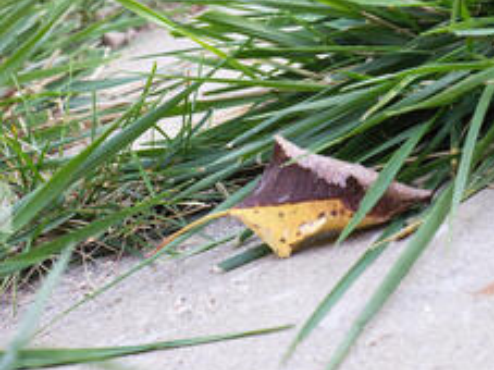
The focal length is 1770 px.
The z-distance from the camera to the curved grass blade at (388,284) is 574 mm.
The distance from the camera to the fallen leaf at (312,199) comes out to 632 mm.
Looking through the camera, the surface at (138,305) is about 625 mm away.
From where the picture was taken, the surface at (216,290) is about 618 mm away.
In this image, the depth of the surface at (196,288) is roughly 624 mm.
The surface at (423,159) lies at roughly 644 mm from the camera.
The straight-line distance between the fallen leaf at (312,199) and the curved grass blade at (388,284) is 66 mm.
